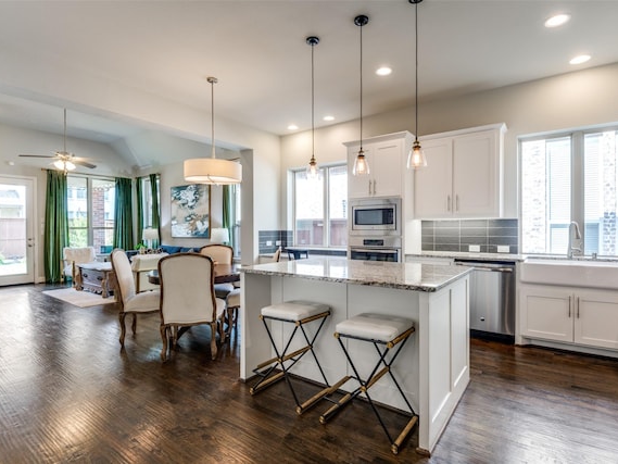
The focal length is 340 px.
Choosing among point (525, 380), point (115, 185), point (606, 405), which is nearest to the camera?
point (606, 405)

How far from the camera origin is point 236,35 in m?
2.98

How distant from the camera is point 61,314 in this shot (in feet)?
16.6

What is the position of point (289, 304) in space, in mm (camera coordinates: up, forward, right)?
(-548, 2551, -145)

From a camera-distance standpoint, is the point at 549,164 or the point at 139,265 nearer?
the point at 549,164

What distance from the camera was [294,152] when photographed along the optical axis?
19.5 ft

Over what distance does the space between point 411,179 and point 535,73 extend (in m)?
1.71

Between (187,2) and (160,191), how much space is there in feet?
22.9

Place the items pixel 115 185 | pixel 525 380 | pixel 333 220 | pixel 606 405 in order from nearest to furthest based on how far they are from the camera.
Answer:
1. pixel 606 405
2. pixel 525 380
3. pixel 333 220
4. pixel 115 185

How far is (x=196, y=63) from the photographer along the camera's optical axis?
3.49 meters

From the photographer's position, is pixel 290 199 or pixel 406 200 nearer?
pixel 406 200

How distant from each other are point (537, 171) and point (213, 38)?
3.80 meters

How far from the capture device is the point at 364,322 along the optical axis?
2.09 meters

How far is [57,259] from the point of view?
8095 millimetres

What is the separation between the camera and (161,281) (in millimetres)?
3199

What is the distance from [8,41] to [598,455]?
5.32 metres

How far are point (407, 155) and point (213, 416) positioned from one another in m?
3.50

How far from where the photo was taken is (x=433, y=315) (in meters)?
1.92

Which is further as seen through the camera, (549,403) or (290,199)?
(290,199)

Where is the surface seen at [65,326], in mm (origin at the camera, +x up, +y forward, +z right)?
(-1213, 4436, -3114)

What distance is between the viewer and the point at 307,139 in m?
5.80

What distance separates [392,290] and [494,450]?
1036mm

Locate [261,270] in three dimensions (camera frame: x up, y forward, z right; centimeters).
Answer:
(-29, 260, -36)
